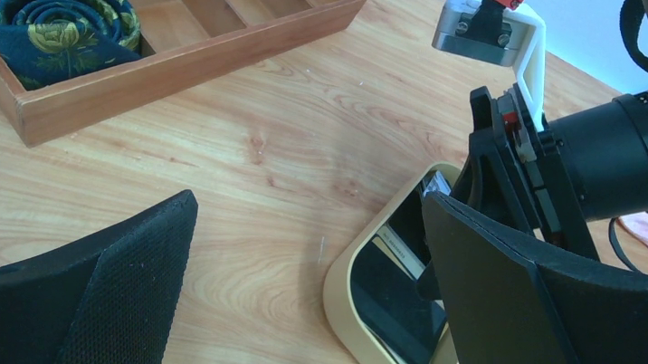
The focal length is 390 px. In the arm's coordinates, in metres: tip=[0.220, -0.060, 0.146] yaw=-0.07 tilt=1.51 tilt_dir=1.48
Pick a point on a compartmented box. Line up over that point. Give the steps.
Compartmented box: pixel (221, 37)
Where the gripper would land: (214, 292)
Gap right in the picture ≈ -0.039 m
Gap up in the picture ≈ 0.173 m
Picture right, in the arm's axes = (cos(yaw), sin(yaw)) = (cos(-0.07), sin(-0.07)) = (0.998, -0.070)
Picture up, in the arm's axes = (-sin(yaw), cos(yaw)) = (0.070, 0.998)
Move = gap right × picture right + gap up × picture up = -0.039 × (0.998, -0.070) + 0.173 × (0.070, 0.998) = (-0.027, 0.175) m
Goal = tip + move = (0.220, -0.060) + (-0.027, 0.175) = (0.193, 0.115) m
Length of the move = √((-0.027)² + 0.175²) = 0.177 m
Lined up before the move (within 0.02 m)? 0.177 ≥ 0.02, so no
